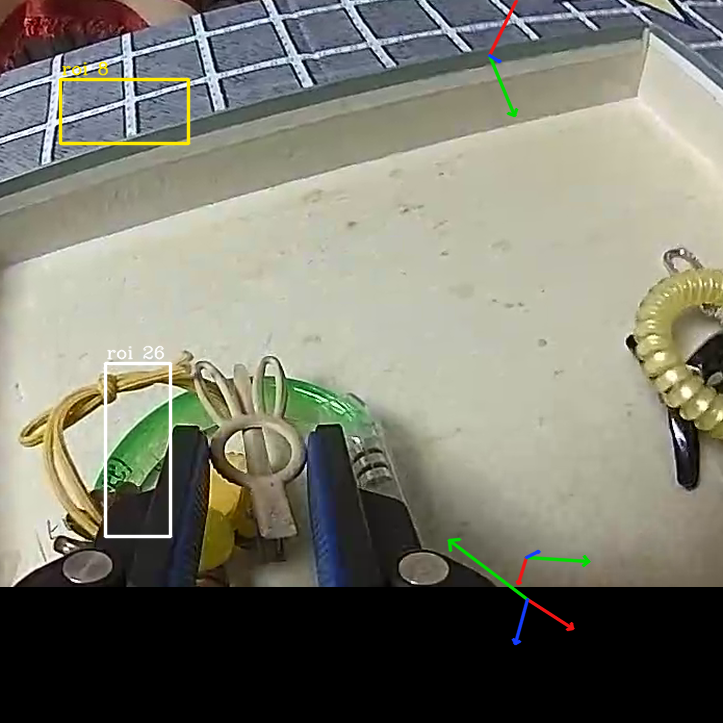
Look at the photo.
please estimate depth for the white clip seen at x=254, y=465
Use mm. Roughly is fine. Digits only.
126
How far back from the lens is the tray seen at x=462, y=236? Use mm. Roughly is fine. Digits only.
202
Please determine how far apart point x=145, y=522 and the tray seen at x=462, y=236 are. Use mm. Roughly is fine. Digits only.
144
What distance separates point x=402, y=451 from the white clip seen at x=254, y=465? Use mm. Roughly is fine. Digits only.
43
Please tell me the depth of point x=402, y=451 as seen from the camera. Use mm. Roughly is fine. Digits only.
155
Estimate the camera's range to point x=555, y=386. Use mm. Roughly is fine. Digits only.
165
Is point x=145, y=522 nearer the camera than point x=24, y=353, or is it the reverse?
point x=145, y=522
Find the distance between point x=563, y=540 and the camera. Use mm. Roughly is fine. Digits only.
138
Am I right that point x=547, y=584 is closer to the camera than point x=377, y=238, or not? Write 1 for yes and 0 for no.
1
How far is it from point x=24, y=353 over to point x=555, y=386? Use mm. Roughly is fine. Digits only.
156
